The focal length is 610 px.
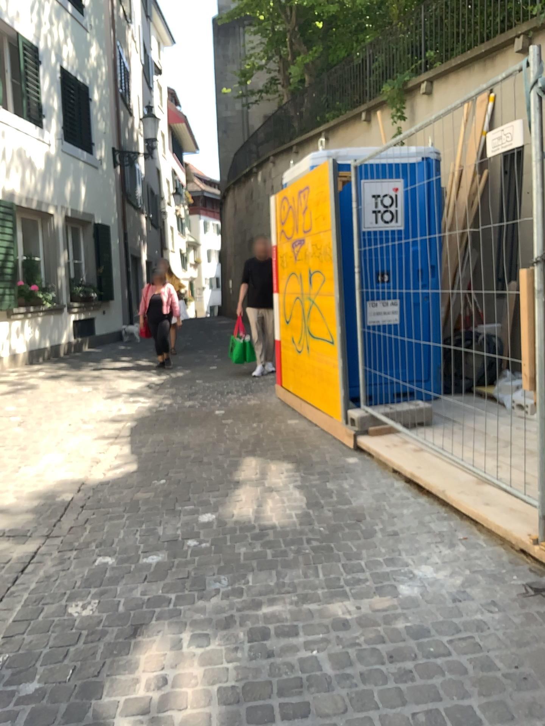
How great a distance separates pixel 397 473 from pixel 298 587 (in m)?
1.50

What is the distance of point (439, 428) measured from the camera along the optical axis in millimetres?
4348

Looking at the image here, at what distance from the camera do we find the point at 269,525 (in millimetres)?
3271

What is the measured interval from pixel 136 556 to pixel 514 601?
1709 millimetres

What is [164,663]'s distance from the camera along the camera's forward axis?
212 cm

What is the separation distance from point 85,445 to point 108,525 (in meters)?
1.74

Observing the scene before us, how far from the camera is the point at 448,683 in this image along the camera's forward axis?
1.94 m

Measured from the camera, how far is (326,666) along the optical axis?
2.05 meters

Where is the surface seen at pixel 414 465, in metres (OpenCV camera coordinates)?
(0.86, 0.64, 3.75)

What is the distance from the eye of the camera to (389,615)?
234cm

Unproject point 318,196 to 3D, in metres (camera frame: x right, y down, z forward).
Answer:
(0.34, -1.28, 4.75)

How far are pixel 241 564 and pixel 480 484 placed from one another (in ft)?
4.32

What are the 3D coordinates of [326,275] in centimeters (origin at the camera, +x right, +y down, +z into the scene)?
(42, -68, 488)

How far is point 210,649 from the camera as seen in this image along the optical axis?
7.18 ft

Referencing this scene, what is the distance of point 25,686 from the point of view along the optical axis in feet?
6.76

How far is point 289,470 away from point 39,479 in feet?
5.63

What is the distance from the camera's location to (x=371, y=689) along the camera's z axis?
6.34 feet
